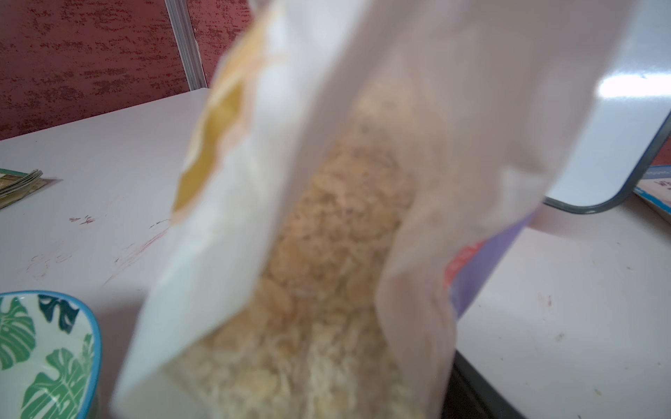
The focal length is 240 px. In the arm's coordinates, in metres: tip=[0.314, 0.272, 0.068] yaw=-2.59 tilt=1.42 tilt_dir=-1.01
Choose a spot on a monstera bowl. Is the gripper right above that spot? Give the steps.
Monstera bowl: at (64, 395)
Where the gripper would land: (332, 396)
Error right in the picture ≈ -0.129 m
Error up in the picture ≈ -0.007 m
Picture right, in the arm's axes = (cos(yaw), sin(yaw)) = (cos(-2.59), sin(-2.59)) = (-0.852, -0.524)
Picture up, in the arm's axes = (-sin(yaw), cos(yaw)) = (0.524, -0.852)
Move = error right · picture right + error up · picture up = -0.129 · (-0.852, -0.524) + (-0.007) · (0.524, -0.852) = (0.106, 0.074) m
New position = tip + move = (0.314, 0.272) + (0.106, 0.074) = (0.420, 0.346) m
Distance to move = √(0.106² + 0.074²) = 0.129 m
Lined up (within 0.02 m)? 0.129 ≥ 0.02, so no
